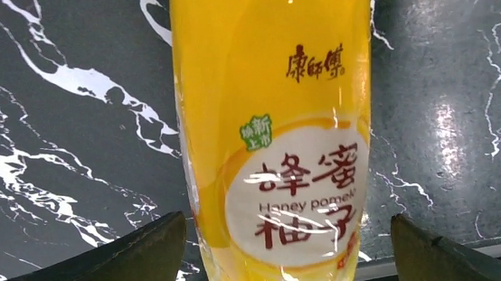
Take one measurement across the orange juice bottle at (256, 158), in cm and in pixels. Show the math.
Actual span ~ 5.4 cm
Opposite edges: (184, 158), (367, 158)
Apparent span = 367 - 184 = 183 px
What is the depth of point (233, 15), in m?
0.08
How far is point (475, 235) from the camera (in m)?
0.21
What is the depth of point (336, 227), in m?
0.11
